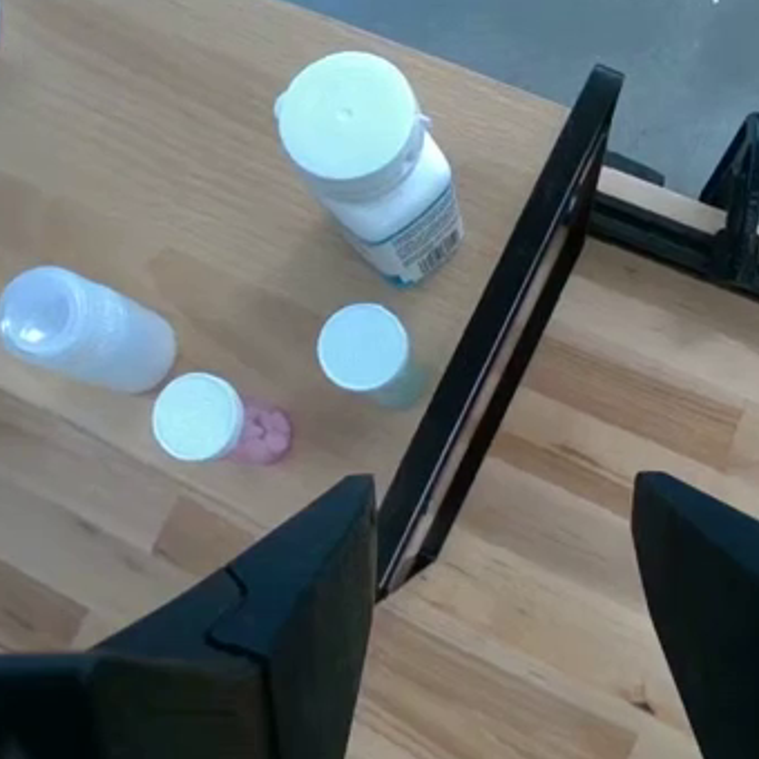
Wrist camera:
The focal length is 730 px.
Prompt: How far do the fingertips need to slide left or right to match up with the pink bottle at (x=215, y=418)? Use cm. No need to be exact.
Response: 8 cm to the left or so.

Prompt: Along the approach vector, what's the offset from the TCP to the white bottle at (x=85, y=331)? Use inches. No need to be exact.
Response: 5 in in the pointing direction.

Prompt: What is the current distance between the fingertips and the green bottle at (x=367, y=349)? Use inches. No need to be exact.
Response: I'd put it at 4 in.

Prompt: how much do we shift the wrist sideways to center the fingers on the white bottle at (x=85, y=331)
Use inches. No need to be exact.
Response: From here, 5 in to the left.

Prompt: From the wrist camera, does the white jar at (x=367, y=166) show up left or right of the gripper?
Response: Easy: left.

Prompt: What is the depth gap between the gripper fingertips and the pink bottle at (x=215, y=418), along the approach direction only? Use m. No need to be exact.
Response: Roughly 0.10 m ahead of the tips.

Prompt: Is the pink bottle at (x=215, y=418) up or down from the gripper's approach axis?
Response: Go down.

